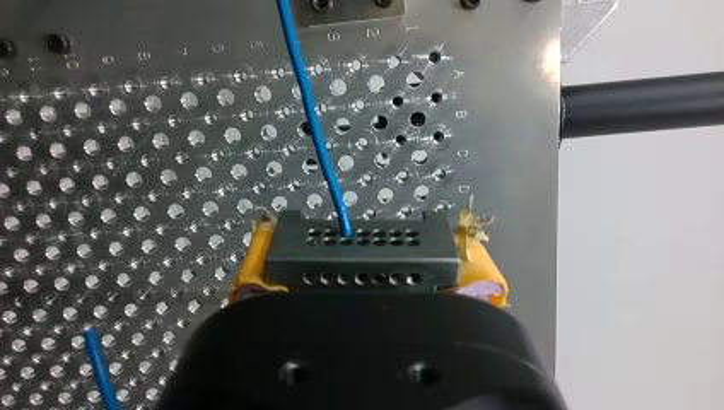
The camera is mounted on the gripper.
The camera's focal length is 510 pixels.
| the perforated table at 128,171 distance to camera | 29 cm |
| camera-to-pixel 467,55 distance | 26 cm |
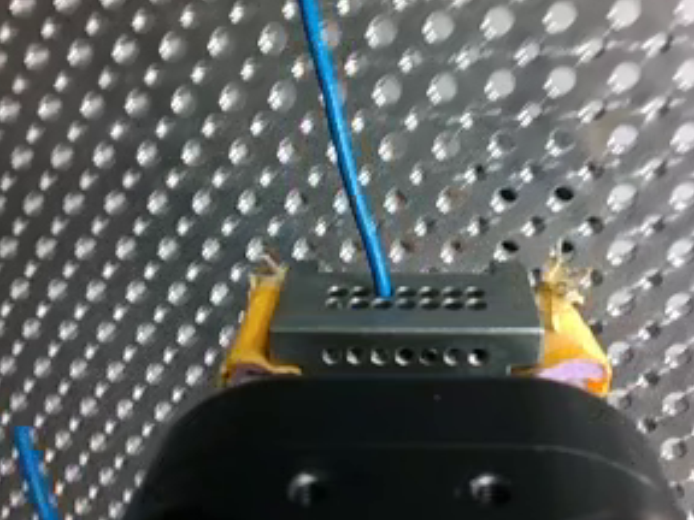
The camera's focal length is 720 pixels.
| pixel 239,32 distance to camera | 26 cm |
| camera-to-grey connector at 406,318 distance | 12 cm |
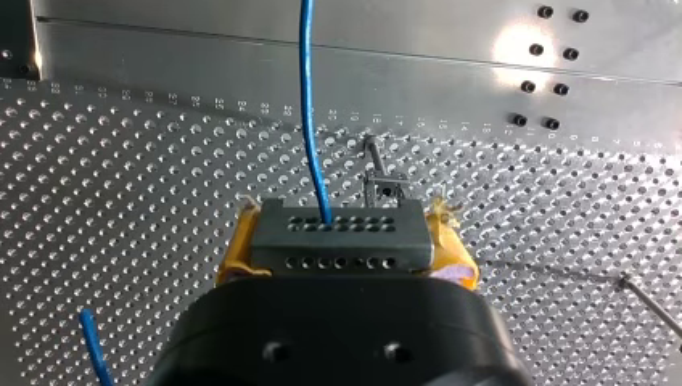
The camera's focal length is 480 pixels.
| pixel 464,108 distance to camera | 43 cm |
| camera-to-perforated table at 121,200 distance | 46 cm |
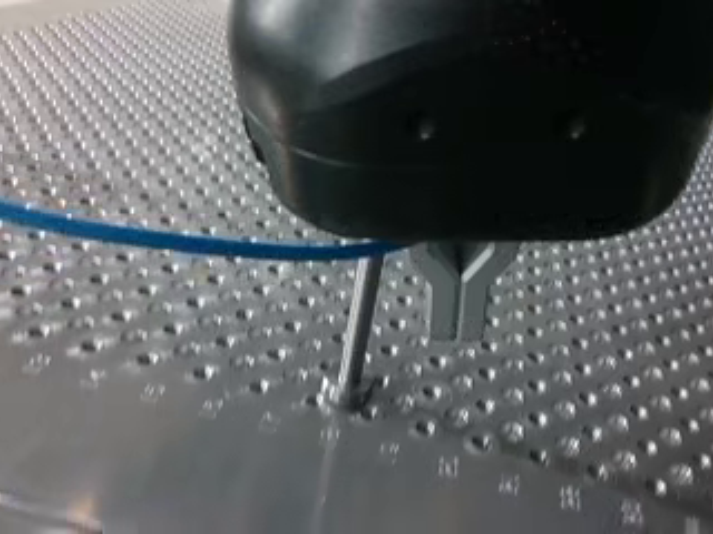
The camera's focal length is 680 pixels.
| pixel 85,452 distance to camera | 21 cm |
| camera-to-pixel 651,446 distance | 24 cm |
